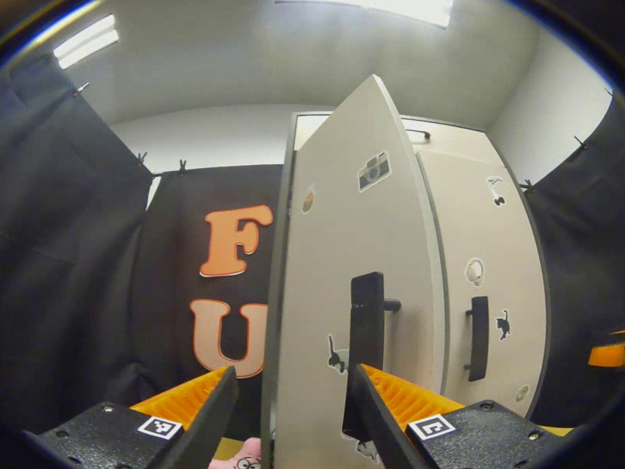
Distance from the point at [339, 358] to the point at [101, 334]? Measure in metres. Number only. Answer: 0.720
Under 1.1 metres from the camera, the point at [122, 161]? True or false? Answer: true
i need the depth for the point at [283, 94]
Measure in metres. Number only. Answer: 1.631
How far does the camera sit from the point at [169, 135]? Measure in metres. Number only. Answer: 1.411
